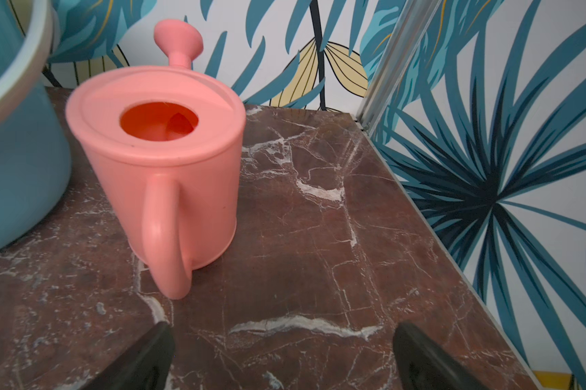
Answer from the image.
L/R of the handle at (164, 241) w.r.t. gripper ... Left.
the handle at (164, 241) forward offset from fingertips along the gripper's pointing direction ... 2.6 cm.
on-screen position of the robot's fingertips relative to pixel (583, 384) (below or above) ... Above.
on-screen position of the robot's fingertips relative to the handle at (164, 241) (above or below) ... Below.
